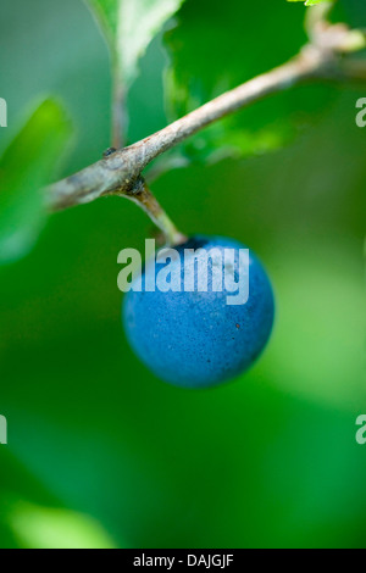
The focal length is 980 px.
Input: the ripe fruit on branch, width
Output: Roughly 1.2 cm
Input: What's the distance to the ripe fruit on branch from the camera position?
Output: Roughly 7.9 cm
